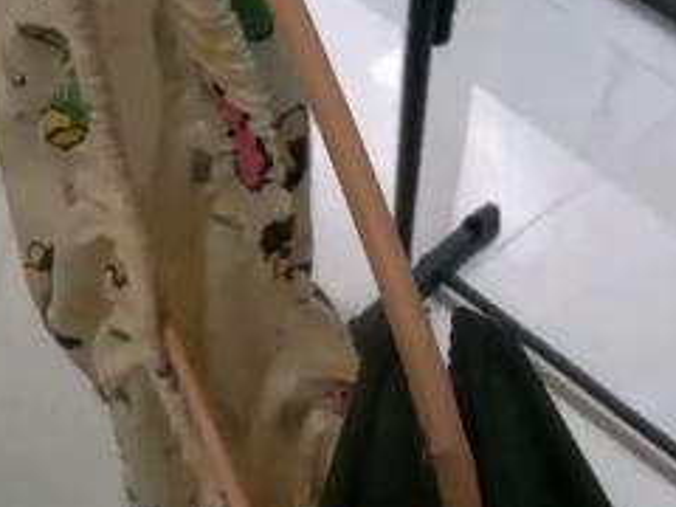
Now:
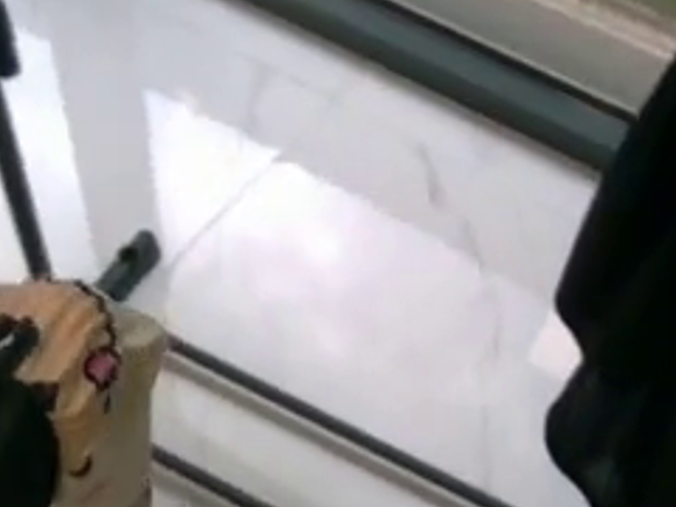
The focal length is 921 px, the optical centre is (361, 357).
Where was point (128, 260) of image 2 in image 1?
[471, 229]
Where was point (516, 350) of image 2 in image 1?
out of view
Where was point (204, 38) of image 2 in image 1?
[567, 15]
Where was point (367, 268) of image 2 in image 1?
out of view
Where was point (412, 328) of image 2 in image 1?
out of view
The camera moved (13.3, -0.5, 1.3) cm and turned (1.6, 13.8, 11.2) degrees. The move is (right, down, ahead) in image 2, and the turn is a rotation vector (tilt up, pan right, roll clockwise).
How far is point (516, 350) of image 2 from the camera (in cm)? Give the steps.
Same point in image 1: out of view, so can't triangulate
Depth by eye ≈ 133.0 cm
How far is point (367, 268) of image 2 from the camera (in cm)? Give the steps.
Same point in image 1: out of view, so can't triangulate
Depth by eye ≈ 139.1 cm
